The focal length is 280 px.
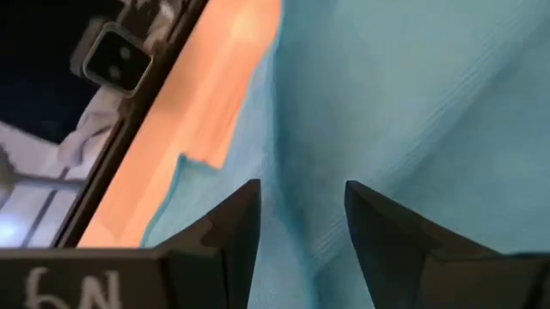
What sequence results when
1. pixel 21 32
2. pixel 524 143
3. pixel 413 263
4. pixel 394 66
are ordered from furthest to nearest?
pixel 21 32 → pixel 394 66 → pixel 524 143 → pixel 413 263

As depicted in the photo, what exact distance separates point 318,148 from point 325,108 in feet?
0.075

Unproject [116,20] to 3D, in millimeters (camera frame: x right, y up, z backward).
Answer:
(-118, 102, -210)

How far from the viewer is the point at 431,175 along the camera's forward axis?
0.419 feet

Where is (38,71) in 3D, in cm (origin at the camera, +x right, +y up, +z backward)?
(-46.9, 16.6, -55.6)

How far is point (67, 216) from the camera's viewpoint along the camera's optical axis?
0.803 feet

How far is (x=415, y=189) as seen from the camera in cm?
12.9

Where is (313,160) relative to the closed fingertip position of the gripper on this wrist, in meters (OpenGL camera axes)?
(0.012, 0.015, -0.041)

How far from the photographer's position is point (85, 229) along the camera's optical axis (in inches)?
9.39

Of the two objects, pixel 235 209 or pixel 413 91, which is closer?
pixel 235 209

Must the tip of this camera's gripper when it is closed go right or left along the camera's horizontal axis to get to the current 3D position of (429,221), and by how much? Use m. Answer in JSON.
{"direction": "right", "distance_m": 0.031}

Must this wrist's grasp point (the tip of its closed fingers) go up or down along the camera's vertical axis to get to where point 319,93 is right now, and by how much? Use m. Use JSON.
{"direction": "up", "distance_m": 0.053}

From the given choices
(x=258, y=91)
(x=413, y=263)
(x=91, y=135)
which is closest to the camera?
(x=413, y=263)

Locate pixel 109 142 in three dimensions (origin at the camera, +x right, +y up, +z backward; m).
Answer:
(-0.143, 0.011, -0.245)

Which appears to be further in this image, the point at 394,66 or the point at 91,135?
the point at 91,135

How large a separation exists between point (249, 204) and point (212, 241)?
0.025 meters

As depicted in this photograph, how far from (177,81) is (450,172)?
203mm

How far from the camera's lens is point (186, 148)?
205mm

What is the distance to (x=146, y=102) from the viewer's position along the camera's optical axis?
0.782ft

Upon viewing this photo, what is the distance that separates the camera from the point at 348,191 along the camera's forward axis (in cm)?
10.2

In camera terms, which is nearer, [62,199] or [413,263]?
[413,263]

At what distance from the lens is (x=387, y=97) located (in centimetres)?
14.1

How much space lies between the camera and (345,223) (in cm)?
13.6

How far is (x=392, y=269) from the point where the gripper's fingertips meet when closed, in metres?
0.044

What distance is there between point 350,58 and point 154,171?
162 millimetres

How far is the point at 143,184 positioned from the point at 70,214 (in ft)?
0.281

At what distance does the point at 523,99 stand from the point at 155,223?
0.221 metres
